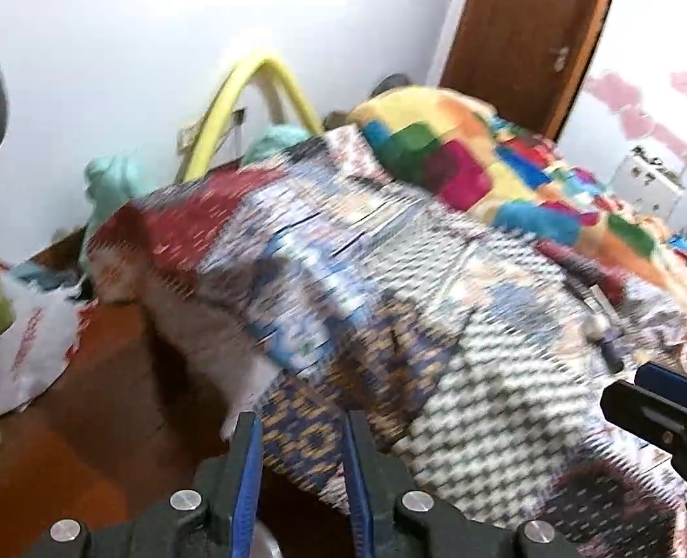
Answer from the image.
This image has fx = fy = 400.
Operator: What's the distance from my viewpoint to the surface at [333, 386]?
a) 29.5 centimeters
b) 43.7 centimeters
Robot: b
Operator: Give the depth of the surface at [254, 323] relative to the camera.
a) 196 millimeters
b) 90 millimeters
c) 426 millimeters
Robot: c
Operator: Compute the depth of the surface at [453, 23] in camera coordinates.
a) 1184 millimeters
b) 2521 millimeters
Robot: b
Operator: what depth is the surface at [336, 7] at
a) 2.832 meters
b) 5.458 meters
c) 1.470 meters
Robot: c
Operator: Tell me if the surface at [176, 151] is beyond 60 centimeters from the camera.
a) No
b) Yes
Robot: b
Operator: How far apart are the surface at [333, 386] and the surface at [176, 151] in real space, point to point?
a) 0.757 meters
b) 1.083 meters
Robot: b
